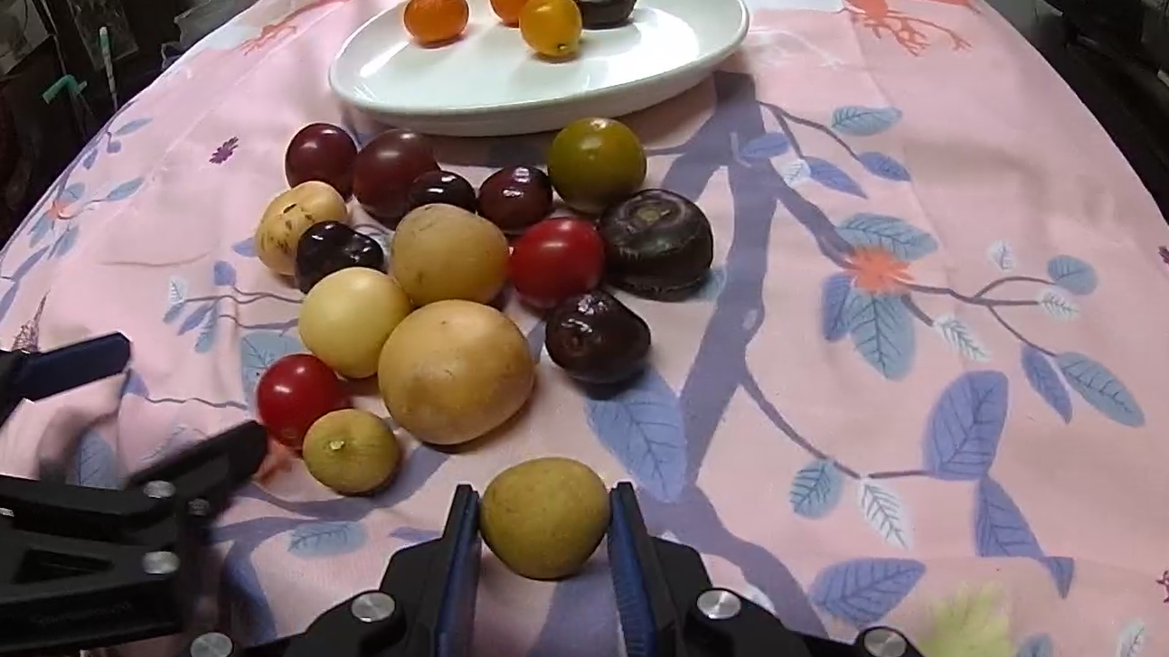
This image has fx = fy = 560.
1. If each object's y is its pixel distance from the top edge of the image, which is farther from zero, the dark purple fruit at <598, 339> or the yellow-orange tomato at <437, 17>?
the dark purple fruit
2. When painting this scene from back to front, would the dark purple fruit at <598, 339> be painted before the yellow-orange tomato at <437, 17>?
no
